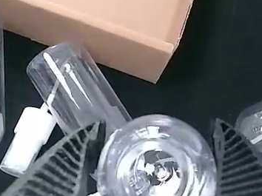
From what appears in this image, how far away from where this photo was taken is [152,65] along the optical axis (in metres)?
0.238

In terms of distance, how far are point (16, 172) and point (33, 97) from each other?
5.5cm

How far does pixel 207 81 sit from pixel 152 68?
5.2 cm

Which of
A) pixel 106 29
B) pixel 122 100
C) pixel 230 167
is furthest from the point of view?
pixel 122 100

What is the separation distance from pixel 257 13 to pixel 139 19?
0.108m

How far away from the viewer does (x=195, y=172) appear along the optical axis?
10.9cm

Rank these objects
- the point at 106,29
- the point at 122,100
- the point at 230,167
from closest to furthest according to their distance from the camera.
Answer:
the point at 230,167 < the point at 106,29 < the point at 122,100

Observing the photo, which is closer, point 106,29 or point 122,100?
point 106,29

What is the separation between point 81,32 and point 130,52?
0.118ft

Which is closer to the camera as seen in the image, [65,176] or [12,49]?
[65,176]

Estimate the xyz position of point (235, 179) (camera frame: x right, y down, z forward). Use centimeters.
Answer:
(3.0, 2.3, 9.7)

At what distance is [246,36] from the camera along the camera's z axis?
28.4 centimetres

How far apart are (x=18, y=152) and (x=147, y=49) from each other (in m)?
0.107

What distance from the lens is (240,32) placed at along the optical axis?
0.935 ft

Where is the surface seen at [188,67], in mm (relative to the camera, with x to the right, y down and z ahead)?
(46, -25, 268)

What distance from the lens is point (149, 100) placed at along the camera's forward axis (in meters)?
0.256

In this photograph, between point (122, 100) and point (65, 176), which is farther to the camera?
point (122, 100)

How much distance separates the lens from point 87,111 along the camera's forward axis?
22.5cm

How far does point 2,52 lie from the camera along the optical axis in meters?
0.239

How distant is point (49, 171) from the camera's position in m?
0.102

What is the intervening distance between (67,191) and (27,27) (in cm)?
17.9

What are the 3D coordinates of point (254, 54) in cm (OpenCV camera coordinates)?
(10.5, -3.7, 27.9)

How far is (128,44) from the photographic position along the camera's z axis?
0.223m
